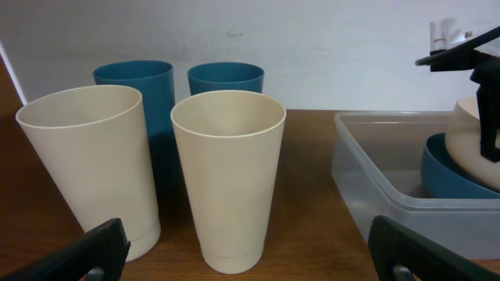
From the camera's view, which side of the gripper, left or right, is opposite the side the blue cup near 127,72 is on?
right
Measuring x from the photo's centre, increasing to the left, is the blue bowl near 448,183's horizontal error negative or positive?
negative
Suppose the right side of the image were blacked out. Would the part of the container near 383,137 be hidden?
yes
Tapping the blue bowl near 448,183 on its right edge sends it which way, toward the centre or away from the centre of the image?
toward the centre
